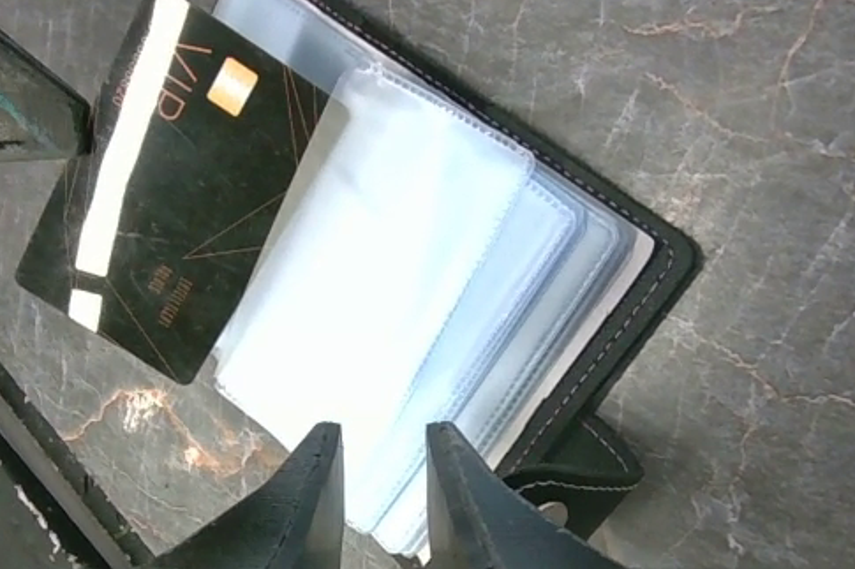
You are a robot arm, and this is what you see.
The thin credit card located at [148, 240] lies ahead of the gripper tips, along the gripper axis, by 5.9 cm.
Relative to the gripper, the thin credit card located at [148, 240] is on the left.
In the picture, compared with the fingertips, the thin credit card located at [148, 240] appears higher.
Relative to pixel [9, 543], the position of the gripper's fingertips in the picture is higher.
